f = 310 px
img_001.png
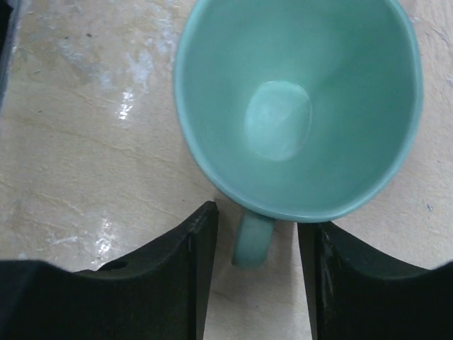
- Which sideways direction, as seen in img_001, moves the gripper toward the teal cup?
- Right.
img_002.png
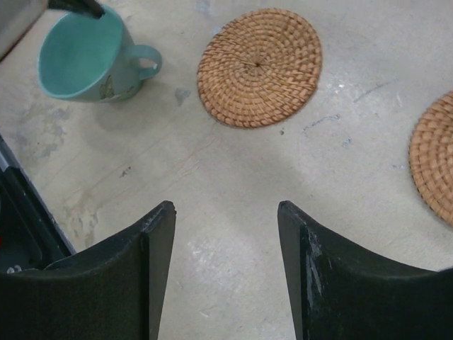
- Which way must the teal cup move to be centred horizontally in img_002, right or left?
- Right.
